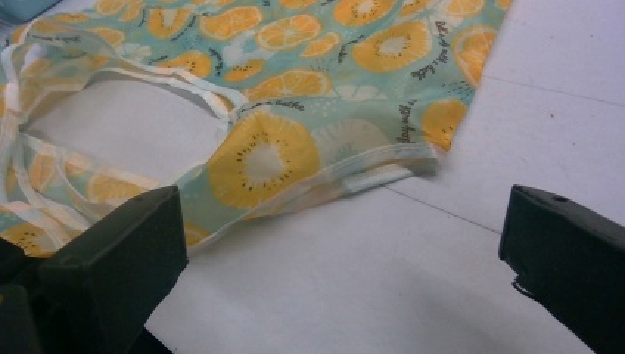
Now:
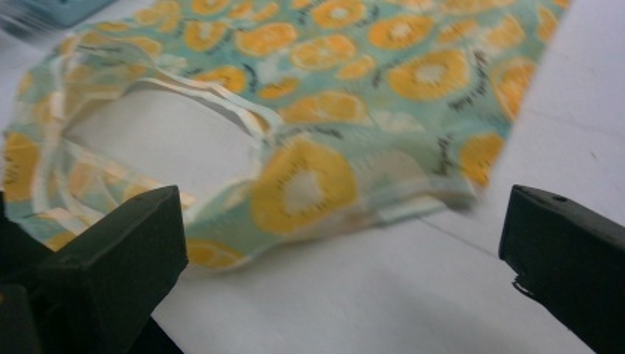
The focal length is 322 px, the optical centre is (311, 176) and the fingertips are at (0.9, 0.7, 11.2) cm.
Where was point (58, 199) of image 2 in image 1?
[17, 193]
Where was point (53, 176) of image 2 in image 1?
[12, 170]
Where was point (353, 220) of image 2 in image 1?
[320, 192]
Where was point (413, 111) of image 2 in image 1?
[377, 82]
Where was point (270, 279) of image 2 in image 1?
[239, 257]
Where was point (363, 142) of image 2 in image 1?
[324, 112]
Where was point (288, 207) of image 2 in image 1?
[249, 180]
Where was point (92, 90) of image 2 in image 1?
[52, 83]
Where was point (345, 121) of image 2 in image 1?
[309, 95]
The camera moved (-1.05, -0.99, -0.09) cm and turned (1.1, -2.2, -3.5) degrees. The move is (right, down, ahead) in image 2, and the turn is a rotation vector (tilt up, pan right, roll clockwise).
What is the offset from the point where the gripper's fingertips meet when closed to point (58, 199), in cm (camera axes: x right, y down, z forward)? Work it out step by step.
Same point in image 1: (17, 193)
Lens distortion: small
Corrected for the turn = (17, 193) rotated by (-1.1, 2.2, 3.5) degrees = (38, 181)
Shift in x = 38 - 58 = -20 px
Pixels from centre = 38 - 311 = -273 px
Depth = (focal length * move right - pixels from centre * move ahead) / shift = (322 * (-1.05) - (-273) * (-0.09)) / (-20) = (-338.1 - 24.57) / (-20) = -362.67 / (-20) = 18.1 cm
Right of the camera: about -14.4 cm
Down from the camera: about 1.3 cm
From the fingertips = (right, down, depth) - fingertips = (-14.4, 1.3, 18.1) - (0.9, 0.7, 11.2) = (-15.3, 0.6, 6.9) cm
If I closed now, would that point be between the fingertips? no
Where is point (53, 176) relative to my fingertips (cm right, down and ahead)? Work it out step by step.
Same point in image 1: (12, 170)
Lens distortion: small
Corrected for the turn = (12, 170) rotated by (-1.1, 2.2, 3.5) degrees = (35, 159)
Shift in x = 35 - 53 = -18 px
Pixels from centre = 35 - 311 = -276 px
Depth = (focal length * move right - pixels from centre * move ahead) / shift = (322 * (-1.05) - (-276) * (-0.09)) / (-18) = (-338.1 - 24.84) / (-18) = -362.94 / (-18) = 20.2 cm
Right of the camera: about -16.4 cm
Down from the camera: about 0.0 cm
From the fingertips = (right, down, depth) - fingertips = (-16.4, 0.0, 20.2) - (0.9, 0.7, 11.2) = (-17.3, -0.7, 9.0) cm
If I closed now, would that point be between the fingertips? no
